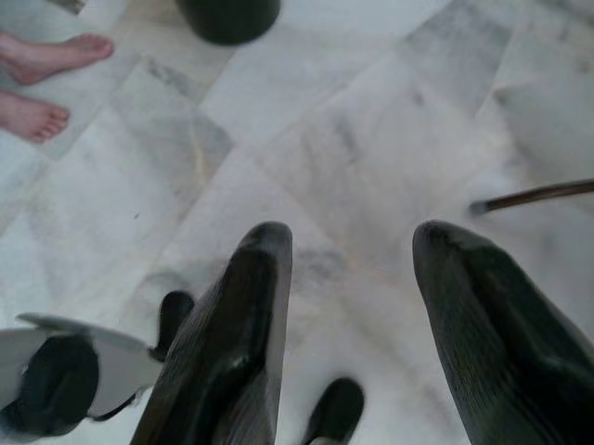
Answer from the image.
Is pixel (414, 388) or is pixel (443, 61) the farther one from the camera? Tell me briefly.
The more distant is pixel (443, 61).
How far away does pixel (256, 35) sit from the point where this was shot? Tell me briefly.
844 mm or so.
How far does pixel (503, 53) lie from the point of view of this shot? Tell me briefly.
Estimated at 814 mm.
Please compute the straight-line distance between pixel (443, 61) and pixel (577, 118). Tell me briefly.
308 mm or so.
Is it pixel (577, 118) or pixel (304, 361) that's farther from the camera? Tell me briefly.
Pixel (577, 118), by depth.
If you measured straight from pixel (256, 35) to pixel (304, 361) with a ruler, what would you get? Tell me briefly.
It's about 695 mm.
